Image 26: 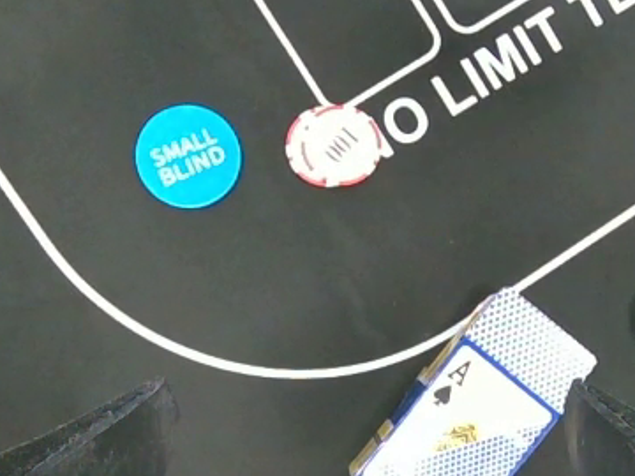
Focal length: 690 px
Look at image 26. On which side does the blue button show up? left
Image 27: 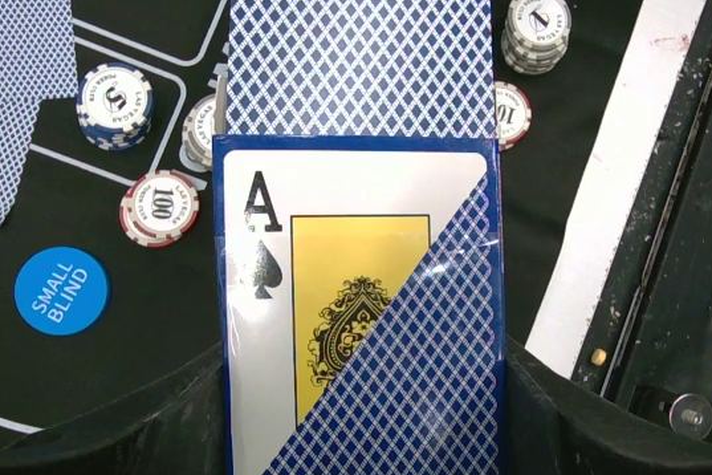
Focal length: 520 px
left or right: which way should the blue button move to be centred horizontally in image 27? right
